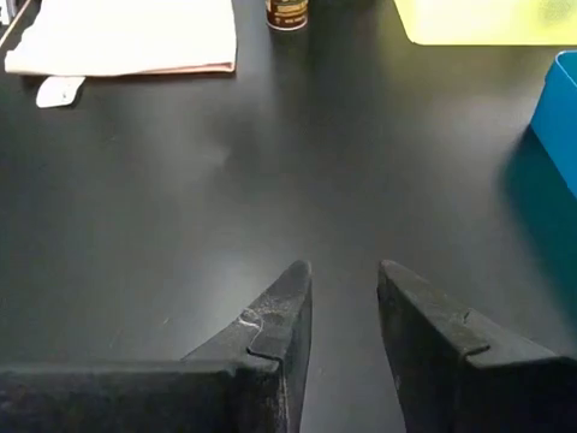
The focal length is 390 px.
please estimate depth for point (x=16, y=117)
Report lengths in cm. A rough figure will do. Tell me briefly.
Measured from the camera, point (x=16, y=117) is 38 cm away.
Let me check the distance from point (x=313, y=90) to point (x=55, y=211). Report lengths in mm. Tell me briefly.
Point (x=313, y=90) and point (x=55, y=211) are 254 mm apart.
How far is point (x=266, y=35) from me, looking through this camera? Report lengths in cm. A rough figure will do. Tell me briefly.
The camera is separated from point (x=266, y=35) by 46 cm.
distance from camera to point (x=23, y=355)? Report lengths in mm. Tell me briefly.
Point (x=23, y=355) appears at a camera distance of 252 mm.
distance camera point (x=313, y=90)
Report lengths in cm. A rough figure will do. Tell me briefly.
Measured from the camera, point (x=313, y=90) is 40 cm away.
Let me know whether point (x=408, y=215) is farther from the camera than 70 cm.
No.
